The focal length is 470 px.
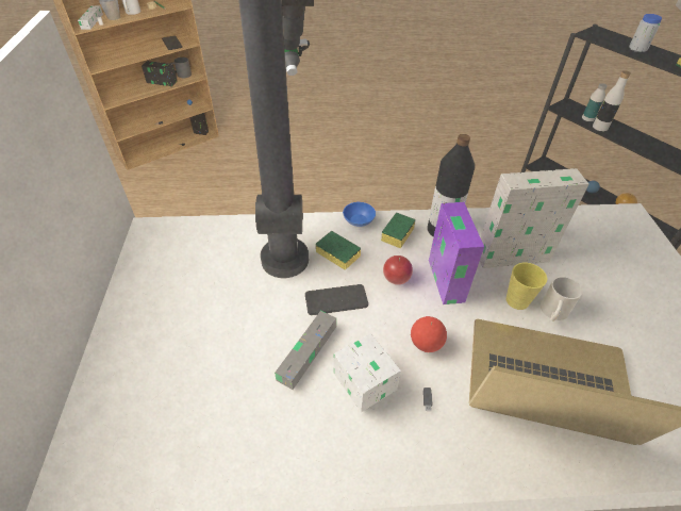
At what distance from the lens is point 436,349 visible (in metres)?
1.045

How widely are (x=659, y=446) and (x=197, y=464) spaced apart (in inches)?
36.22

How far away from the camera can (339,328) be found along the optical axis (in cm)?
112.3

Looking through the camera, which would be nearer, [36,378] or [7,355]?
[7,355]

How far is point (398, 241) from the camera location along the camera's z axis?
1290 millimetres

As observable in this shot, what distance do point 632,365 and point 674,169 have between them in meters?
1.031

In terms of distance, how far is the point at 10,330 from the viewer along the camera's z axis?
81.7 centimetres

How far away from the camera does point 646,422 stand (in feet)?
2.737

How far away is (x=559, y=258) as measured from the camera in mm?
1291

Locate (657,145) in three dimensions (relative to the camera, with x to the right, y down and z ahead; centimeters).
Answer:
(123.9, -43.1, 182.3)

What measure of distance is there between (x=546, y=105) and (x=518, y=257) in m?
1.072

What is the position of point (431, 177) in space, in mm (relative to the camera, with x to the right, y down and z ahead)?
(524, -451, 2685)

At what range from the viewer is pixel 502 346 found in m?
1.080

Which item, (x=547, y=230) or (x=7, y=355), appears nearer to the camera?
(x=7, y=355)

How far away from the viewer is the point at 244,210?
247.0 centimetres

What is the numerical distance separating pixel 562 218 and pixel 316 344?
680mm

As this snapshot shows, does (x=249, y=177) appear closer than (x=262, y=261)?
No

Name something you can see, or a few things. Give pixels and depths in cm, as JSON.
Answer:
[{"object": "cup", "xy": [528, 277], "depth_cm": 116.2}, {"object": "sponge", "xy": [398, 230], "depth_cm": 130.4}, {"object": "box", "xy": [366, 372], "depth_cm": 95.0}, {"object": "bottle", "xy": [452, 179], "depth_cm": 117.9}]
